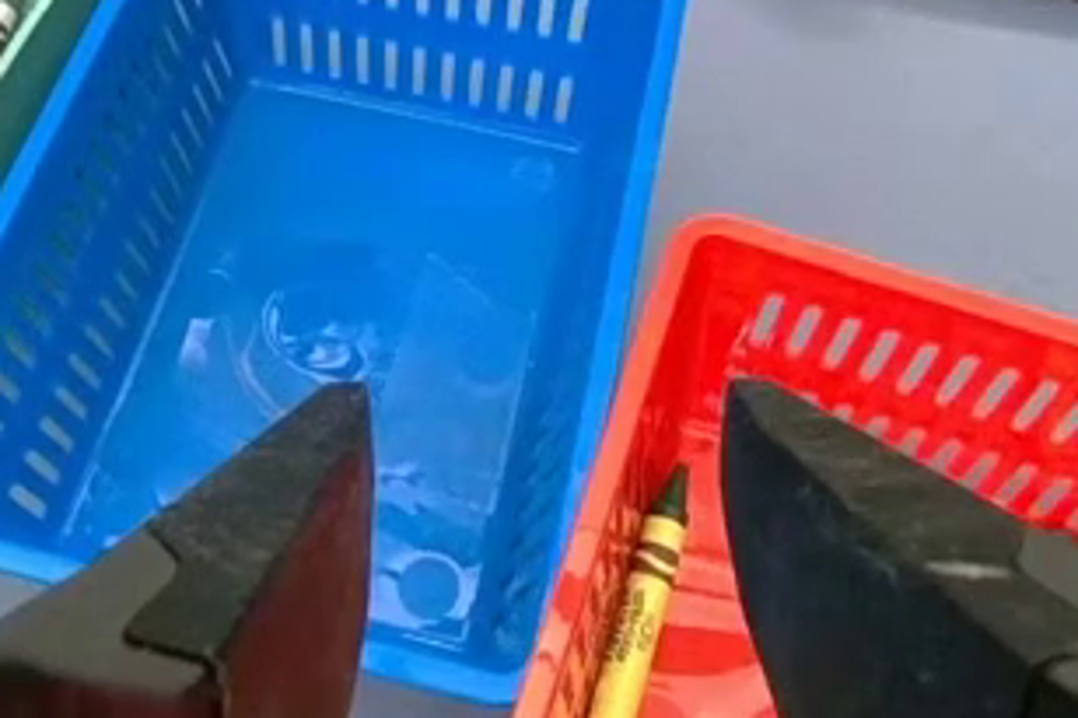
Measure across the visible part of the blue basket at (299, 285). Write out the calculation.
True size ≈ 11.3 cm
Edge pixels: (11, 172), (622, 339)
Size in the image = sqrt((622 - 11)^2 + (339 - 172)^2) = 633 px
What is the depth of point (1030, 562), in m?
0.067
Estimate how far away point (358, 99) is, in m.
0.281
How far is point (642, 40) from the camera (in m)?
0.236
